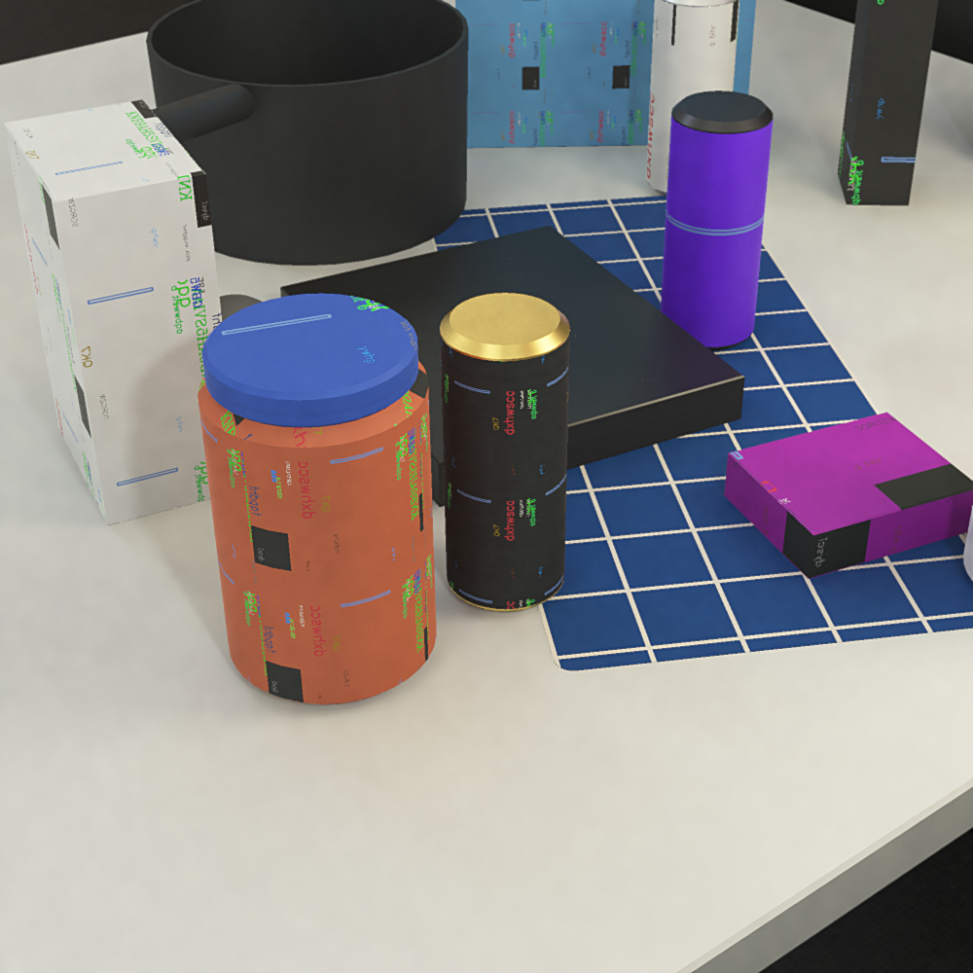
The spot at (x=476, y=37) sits one hundred twelve centimetres from the camera.
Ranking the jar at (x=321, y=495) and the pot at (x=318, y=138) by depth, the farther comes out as the pot.
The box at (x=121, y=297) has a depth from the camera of seventy-three centimetres.
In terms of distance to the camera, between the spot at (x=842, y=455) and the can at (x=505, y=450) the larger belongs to the spot at (x=842, y=455).
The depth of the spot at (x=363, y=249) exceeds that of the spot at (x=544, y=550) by thirty centimetres.
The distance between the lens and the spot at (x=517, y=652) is seventy-one centimetres.
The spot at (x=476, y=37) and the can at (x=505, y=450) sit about fifty-three centimetres from each other.
